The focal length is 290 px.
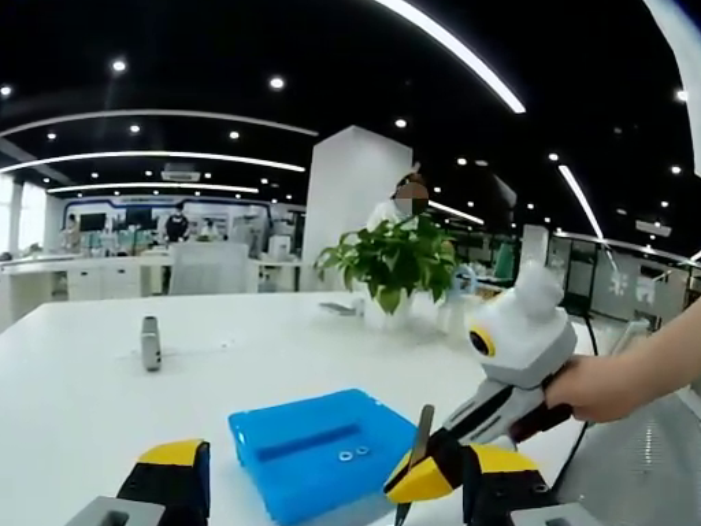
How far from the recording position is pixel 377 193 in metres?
3.259

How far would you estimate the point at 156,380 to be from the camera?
35.9cm

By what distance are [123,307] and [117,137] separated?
4210 millimetres

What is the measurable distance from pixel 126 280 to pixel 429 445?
2622 mm

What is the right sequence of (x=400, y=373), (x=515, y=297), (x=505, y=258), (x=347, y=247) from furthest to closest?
1. (x=505, y=258)
2. (x=347, y=247)
3. (x=400, y=373)
4. (x=515, y=297)

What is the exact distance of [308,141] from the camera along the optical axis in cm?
426.3

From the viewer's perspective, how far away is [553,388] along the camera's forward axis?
148mm

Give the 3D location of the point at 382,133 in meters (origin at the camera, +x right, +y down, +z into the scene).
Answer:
(0.406, -1.626, 3.345)

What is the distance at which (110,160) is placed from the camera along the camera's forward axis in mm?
3627

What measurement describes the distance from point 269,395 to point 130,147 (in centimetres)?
509.4

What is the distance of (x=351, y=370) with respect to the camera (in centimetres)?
51.0

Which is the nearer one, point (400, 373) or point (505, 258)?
point (400, 373)

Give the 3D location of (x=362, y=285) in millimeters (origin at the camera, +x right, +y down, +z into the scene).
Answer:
(32, 62, 788)

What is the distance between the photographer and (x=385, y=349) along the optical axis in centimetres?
63.9

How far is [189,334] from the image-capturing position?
23.13 inches

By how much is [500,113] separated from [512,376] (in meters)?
3.260

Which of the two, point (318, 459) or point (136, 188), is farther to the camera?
point (136, 188)
